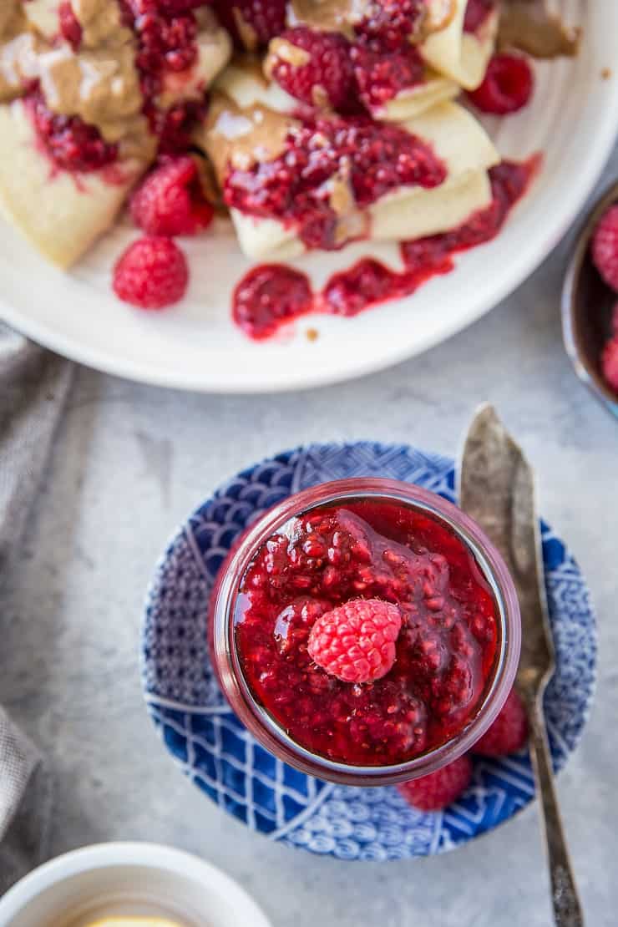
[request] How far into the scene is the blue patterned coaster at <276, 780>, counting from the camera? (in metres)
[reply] approximately 0.427 m
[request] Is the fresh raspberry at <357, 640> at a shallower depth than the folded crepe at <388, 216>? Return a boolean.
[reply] true
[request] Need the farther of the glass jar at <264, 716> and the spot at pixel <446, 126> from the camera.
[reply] the spot at pixel <446, 126>
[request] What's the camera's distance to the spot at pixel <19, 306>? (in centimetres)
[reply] approximately 44.8 cm
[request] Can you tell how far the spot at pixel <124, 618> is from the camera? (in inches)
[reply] approximately 18.2 in
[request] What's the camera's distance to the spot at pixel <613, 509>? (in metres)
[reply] approximately 0.470 m
